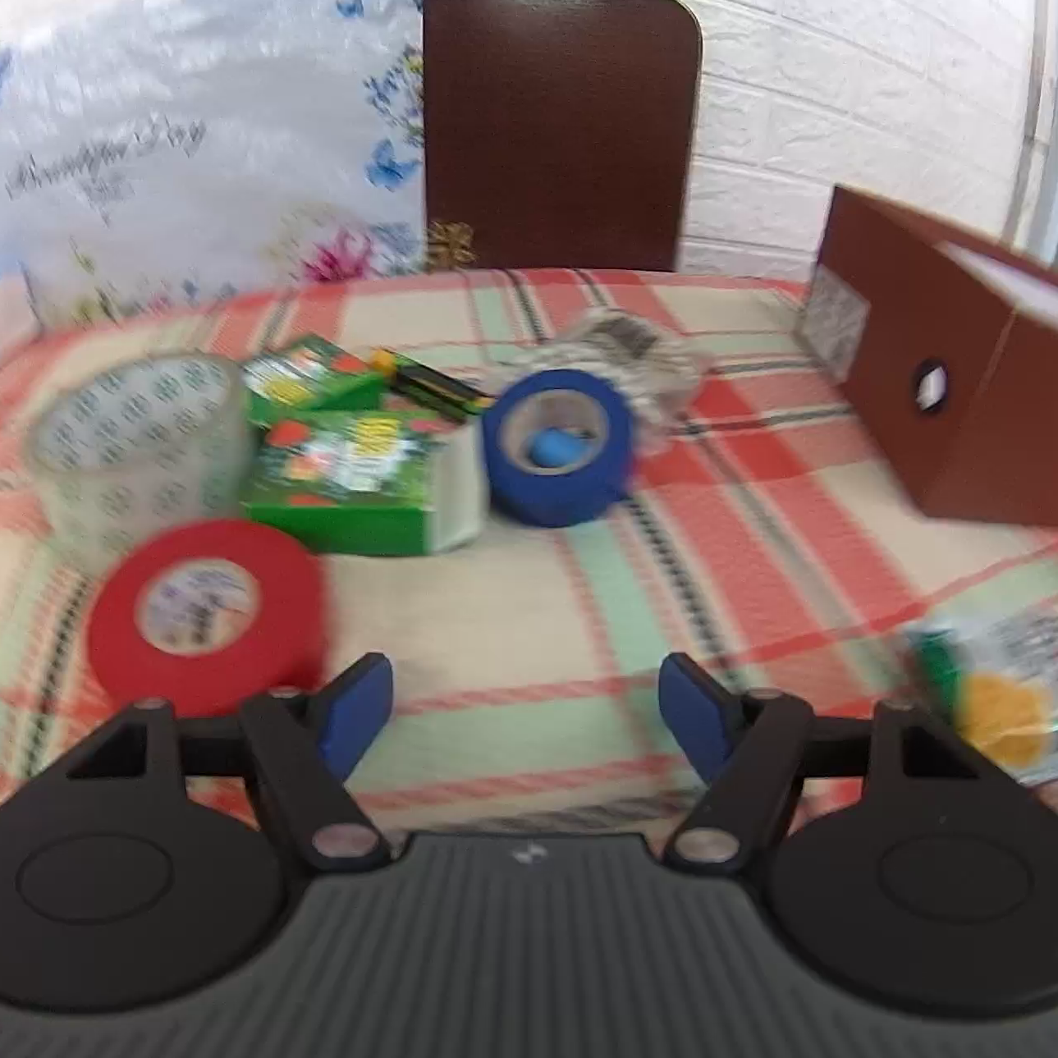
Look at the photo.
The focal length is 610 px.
To set a sponge in the same half of the image as the part of the brown box located at <1013, 400>, should the robot put it in the right or left half?
=> right
In this photo, which way should my eyes move to go from the blue tape roll located at <551, 500> to the red tape roll located at <210, 619>, left or right?
=> left
Scanning the photo from the right edge inward, does the blue tape roll located at <551, 500> show up earlier than the red tape roll located at <210, 619>?
=> yes
